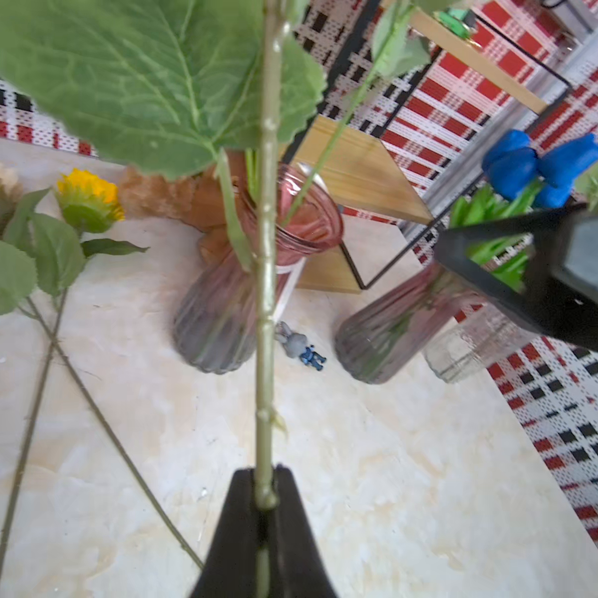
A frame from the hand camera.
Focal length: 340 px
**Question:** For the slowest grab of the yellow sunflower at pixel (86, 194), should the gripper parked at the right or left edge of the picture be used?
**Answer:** Right.

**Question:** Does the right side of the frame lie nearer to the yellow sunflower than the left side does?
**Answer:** No.

